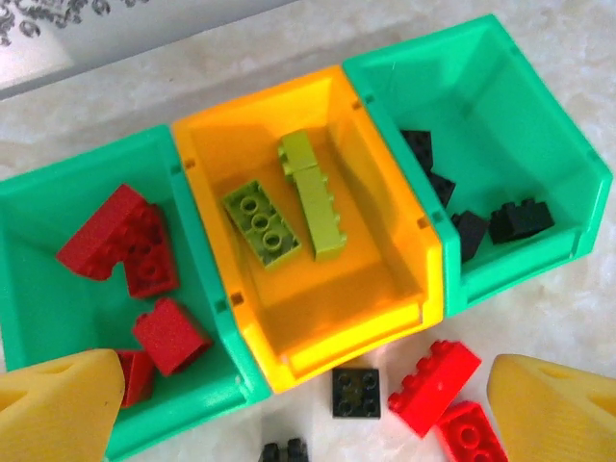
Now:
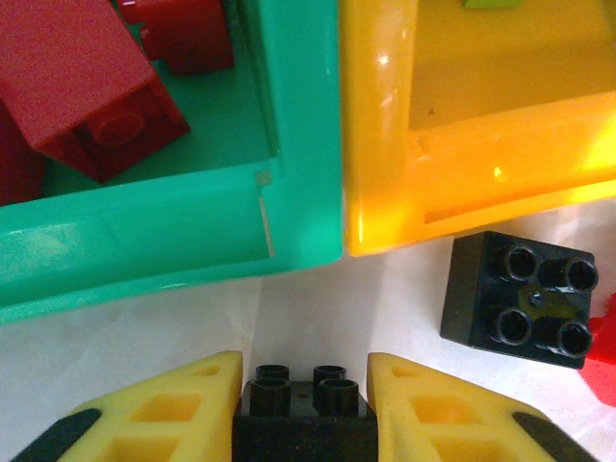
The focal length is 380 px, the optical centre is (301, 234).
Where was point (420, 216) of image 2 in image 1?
[293, 376]
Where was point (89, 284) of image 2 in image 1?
[187, 422]
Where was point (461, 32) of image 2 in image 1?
[317, 274]
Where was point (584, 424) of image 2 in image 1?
[402, 442]
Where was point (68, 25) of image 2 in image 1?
[166, 331]
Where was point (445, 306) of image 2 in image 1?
[330, 399]
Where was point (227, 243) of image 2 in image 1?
[231, 400]
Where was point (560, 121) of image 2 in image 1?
[330, 339]
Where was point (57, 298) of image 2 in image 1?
[177, 429]
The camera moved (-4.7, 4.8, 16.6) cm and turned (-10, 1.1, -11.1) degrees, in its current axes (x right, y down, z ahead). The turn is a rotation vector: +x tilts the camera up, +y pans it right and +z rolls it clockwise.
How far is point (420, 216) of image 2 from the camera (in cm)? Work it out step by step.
In image 1: (293, 376)
Lens distortion: small
Corrected for the turn = (293, 376) rotated by (10, -1.1, 11.1) degrees = (267, 300)
Shift in x = 267 − 420 = -153 px
Pixels from centre = 267 − 301 = -34 px
Depth = (focal length × move right − pixels from centre × move ahead) / shift = (380 × (-4.7) − (-34) × 16.6) / (-153) = (-1786 − (-564.4)) / (-153) = -1221.6 / (-153) = 8.0 cm
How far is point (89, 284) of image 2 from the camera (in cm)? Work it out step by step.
In image 1: (187, 422)
Lens distortion: small
Corrected for the turn = (187, 422) rotated by (10, -1.1, 11.1) degrees = (160, 323)
Shift in x = 160 − 89 = 71 px
Pixels from centre = 160 − 301 = -141 px
Depth = (focal length × move right − pixels from centre × move ahead) / shift = (380 × (-4.7) − (-141) × 16.6) / 71 = (-1786 − (-2340.6)) / 71 = 554.6 / 71 = 7.8 cm
